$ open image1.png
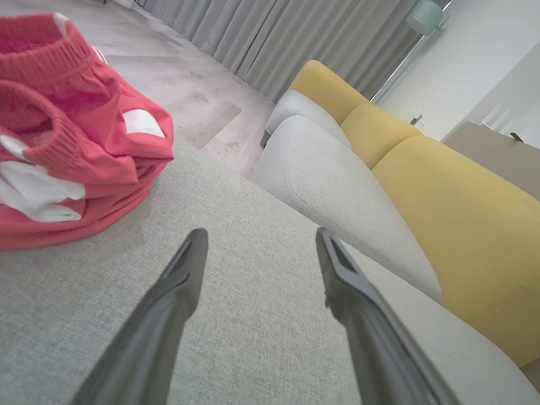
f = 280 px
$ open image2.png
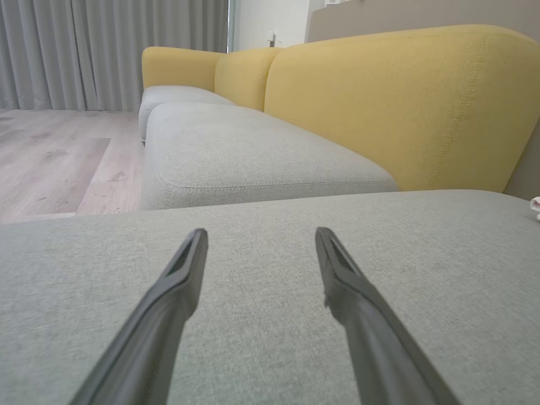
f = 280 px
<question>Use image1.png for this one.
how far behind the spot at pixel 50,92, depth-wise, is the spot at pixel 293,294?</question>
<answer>The distance from the camera to the spot at pixel 293,294 exceeds that to the spot at pixel 50,92 by 13.2 cm.</answer>
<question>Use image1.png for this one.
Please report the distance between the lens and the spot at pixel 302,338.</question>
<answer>Relative to the camera, the spot at pixel 302,338 sits at a depth of 23.4 cm.</answer>
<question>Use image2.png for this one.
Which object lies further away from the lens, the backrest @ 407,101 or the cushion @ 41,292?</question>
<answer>Measured from the camera, the farther of the backrest @ 407,101 and the cushion @ 41,292 is the backrest.</answer>
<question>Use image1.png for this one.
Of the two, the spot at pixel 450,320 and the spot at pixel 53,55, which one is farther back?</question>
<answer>Checking the spot at pixel 450,320 against the spot at pixel 53,55, the farther from the camera turns out to be the spot at pixel 450,320.</answer>
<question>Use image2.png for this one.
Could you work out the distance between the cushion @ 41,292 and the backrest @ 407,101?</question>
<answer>The estimated distance from the backrest @ 407,101 to the cushion @ 41,292 is 77.2 cm.</answer>
